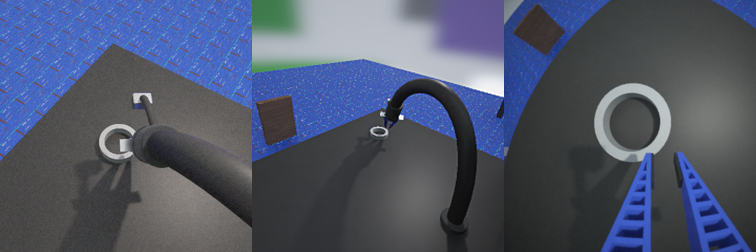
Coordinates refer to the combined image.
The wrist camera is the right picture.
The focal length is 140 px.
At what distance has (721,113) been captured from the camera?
0.573 ft

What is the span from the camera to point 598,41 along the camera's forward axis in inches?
9.03

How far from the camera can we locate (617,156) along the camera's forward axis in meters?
0.183

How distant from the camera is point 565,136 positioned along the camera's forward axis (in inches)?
9.13

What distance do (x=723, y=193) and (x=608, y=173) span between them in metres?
0.179

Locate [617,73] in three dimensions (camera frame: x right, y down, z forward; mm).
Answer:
(-22, -82, 215)

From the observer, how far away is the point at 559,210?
0.233 meters

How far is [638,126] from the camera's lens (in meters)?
0.203

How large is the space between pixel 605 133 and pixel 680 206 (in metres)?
0.155

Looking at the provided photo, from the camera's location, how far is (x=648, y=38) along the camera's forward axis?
207mm

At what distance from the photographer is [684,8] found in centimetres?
19.4

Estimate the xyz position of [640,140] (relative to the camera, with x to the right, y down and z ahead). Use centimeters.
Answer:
(1.4, 2.1, 20.1)

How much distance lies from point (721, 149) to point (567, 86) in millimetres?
275

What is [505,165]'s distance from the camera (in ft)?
0.938

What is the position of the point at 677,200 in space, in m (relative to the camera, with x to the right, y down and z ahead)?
(0.067, 0.111, 0.183)
